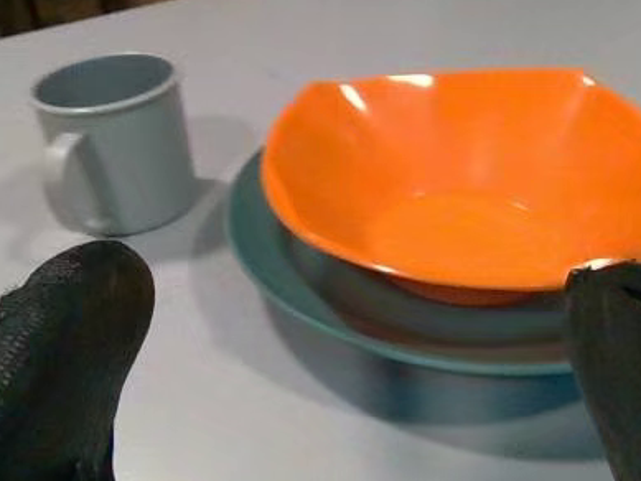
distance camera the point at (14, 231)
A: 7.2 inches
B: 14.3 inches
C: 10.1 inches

B

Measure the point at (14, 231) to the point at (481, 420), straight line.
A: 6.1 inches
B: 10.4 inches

B

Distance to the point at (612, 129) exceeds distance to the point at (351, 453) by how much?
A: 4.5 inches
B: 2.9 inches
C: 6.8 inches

B

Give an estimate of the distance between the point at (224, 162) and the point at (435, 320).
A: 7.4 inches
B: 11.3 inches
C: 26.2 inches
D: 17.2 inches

A

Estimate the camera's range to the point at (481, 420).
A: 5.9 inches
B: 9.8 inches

B

